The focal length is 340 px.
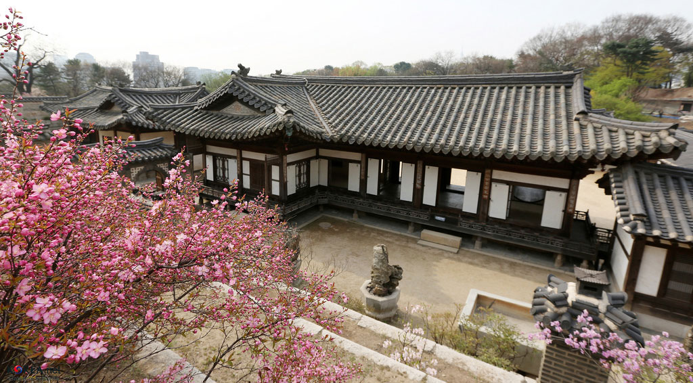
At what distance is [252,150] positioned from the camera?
1344 cm

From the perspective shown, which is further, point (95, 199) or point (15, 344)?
point (95, 199)

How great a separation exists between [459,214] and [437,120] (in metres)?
3.57

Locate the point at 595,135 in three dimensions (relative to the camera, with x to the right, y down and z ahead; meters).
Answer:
(7.12, -1.60, 9.60)

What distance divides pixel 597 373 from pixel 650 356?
9.15 ft

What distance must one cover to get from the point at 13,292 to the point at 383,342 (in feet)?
17.8

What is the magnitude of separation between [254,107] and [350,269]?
7.19 m

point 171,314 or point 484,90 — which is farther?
point 484,90

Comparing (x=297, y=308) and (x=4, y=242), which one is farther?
(x=297, y=308)

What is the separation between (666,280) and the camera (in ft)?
25.1

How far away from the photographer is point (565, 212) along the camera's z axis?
10.7 metres

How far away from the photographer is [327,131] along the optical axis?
42.9ft

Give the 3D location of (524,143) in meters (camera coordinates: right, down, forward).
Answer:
(5.35, -1.44, 10.12)

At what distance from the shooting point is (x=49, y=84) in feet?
154

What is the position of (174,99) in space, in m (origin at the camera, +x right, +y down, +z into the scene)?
(-12.70, -6.81, 24.78)

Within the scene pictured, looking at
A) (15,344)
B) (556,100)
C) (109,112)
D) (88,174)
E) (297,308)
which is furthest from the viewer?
(109,112)

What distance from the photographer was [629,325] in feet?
15.1

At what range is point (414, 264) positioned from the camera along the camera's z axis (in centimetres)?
1083

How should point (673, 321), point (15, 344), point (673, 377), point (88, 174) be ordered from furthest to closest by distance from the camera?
point (673, 321) > point (673, 377) > point (88, 174) > point (15, 344)

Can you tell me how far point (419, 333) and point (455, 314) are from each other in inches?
78.3

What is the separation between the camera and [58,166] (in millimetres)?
2959

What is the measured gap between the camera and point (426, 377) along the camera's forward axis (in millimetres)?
5145

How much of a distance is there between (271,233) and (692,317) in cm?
954
